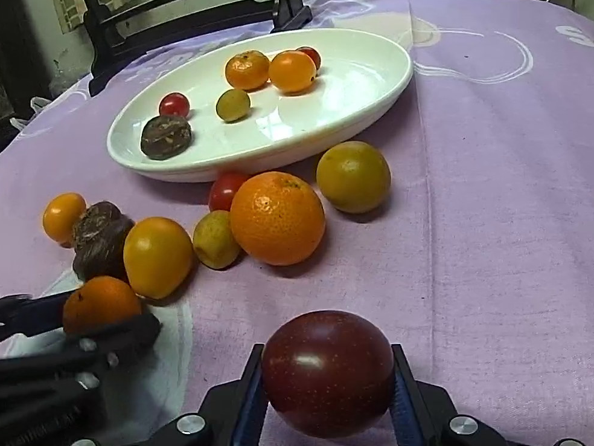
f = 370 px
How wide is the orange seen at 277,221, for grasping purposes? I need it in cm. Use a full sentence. The real-world width of the orange seen at 277,221 is close to 4.5cm.
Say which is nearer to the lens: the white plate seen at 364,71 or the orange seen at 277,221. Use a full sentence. Of the white plate seen at 364,71 and the orange seen at 277,221, the one in front from the camera's view is the orange.
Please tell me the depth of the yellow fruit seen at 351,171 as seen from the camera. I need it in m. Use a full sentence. The yellow fruit seen at 351,171 is at a depth of 0.178m.
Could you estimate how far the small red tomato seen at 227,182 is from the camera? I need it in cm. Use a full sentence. Relative to the camera, the small red tomato seen at 227,182 sits at a depth of 19.6cm.
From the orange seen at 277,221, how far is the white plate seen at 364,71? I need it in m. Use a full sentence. The direct distance between the orange seen at 277,221 and the white plate seen at 364,71 works out to 0.211m.
